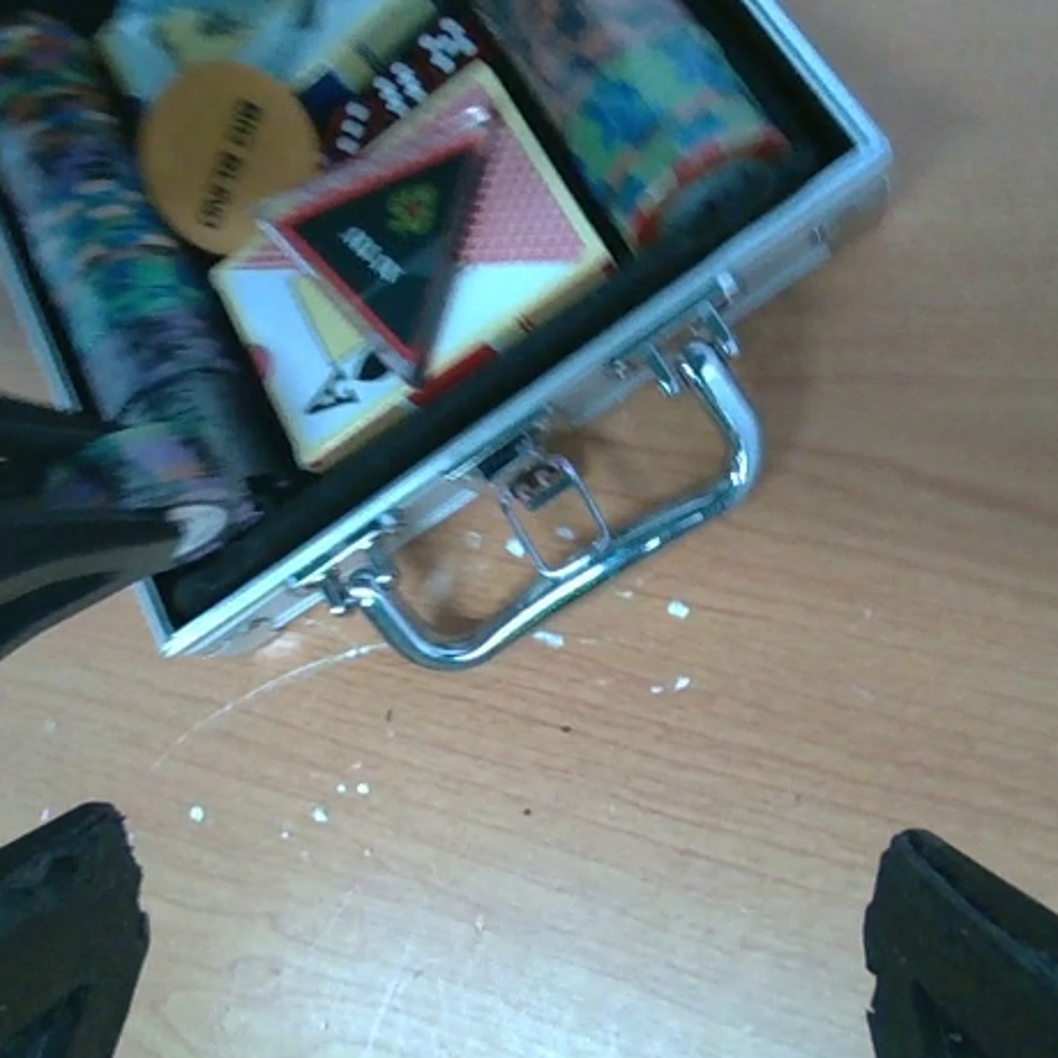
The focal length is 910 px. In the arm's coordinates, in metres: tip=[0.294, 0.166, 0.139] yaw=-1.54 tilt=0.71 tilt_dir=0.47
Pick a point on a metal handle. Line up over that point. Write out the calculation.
Metal handle: at (701, 369)
Where the gripper would land: (703, 759)
Error right in the image ≈ 0.009 m
Error up in the image ≈ 0.085 m
Image right, in the arm's axes = (cos(yaw), sin(yaw)) = (cos(-1.54), sin(-1.54)) = (0.031, -1.000)
Image up, in the arm's axes = (-sin(yaw), cos(yaw)) = (1.000, 0.031)
Move = error right × image right + error up × image up = 0.009 × (0.031, -1.000) + 0.085 × (1.000, 0.031) = (0.085, -0.006) m
Goal = tip + move = (0.294, 0.166) + (0.085, -0.006) = (0.379, 0.160) m
Length of the move = √(0.085² + (-0.006)²) = 0.085 m
Lined up to begin with (within 0.02 m)? 0.085 ≥ 0.02, so no
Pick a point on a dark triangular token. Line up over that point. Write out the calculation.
Dark triangular token: at (386, 240)
Where the gripper would land: (703, 759)
Error right in the image ≈ -0.065 m
Error up in the image ≈ 0.125 m
Image right, in the arm's axes = (cos(yaw), sin(yaw)) = (cos(-1.54), sin(-1.54)) = (0.031, -1.000)
Image up, in the arm's axes = (-sin(yaw), cos(yaw)) = (1.000, 0.031)
Move = error right × image right + error up × image up = -0.065 × (0.031, -1.000) + 0.125 × (1.000, 0.031) = (0.123, 0.069) m
Goal = tip + move = (0.294, 0.166) + (0.123, 0.069) = (0.417, 0.235) m
Length of the move = √(0.123² + 0.069²) = 0.141 m
Lined up to begin with (within 0.02 m)? 0.141 ≥ 0.02, so no
